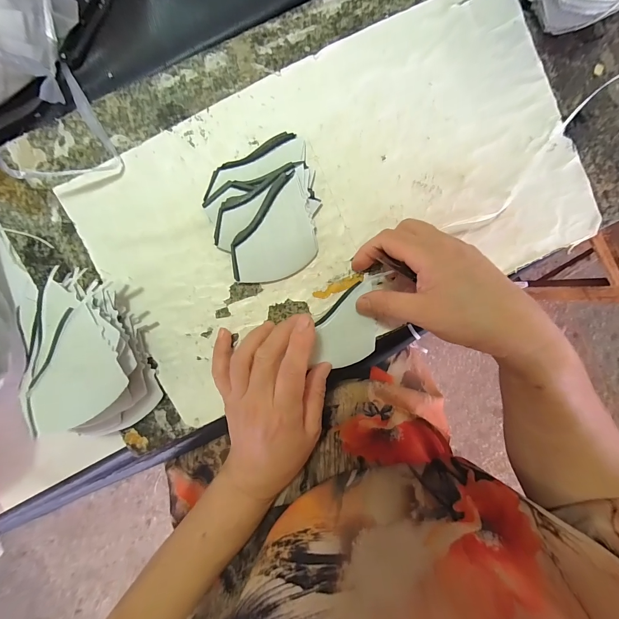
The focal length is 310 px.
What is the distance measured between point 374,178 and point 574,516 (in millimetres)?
313

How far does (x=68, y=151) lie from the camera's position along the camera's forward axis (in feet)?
0.89

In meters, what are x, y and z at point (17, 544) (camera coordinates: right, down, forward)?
(-0.966, 0.779, 1.036)

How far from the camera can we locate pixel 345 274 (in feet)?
0.96

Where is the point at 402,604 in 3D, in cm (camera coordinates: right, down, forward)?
(5.6, 17.8, 18.9)

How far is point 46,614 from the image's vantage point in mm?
1085

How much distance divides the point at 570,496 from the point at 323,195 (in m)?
0.32

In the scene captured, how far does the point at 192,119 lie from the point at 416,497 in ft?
1.24

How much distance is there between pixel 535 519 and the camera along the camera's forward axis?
0.24 m

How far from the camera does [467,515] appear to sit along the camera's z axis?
9.57 inches

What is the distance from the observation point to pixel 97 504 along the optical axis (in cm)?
105.0

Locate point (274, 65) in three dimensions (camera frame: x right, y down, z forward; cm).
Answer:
(-3.1, -21.5, 27.6)

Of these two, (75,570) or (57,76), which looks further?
(75,570)

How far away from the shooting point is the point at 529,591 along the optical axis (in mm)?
189

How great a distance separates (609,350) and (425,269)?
4.484 ft

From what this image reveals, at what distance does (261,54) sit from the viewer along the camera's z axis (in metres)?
0.27

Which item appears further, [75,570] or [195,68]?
[75,570]

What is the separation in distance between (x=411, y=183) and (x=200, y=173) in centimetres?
19.2

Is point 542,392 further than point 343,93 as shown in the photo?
No

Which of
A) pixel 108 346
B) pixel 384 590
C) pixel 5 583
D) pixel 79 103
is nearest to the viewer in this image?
pixel 384 590

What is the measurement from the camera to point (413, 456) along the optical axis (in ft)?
1.12

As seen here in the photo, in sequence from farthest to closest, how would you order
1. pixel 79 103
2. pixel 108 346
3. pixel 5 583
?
1. pixel 5 583
2. pixel 79 103
3. pixel 108 346

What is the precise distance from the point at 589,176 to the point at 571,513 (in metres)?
0.30
